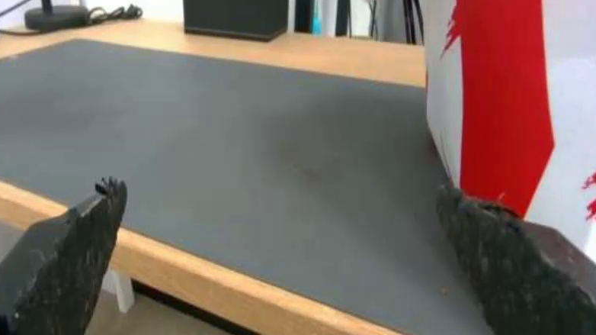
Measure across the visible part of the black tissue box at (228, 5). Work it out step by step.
True size: about 22.7 cm
Opposite edges: (182, 5), (288, 6)
Size in the image = sqrt((288 - 182)^2 + (6 - 5)^2) = 106 px
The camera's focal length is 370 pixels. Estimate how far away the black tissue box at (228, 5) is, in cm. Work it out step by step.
Distance from the camera = focal length * true size / size in the image = 370 * 22.7 / 106 = 79.2 cm
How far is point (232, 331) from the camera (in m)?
1.248
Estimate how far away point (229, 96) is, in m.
0.500
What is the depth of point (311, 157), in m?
0.370
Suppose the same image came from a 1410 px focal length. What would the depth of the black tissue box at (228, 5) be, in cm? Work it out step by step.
Distance from the camera = focal length * true size / size in the image = 1410 * 22.7 / 106 = 302.0 cm
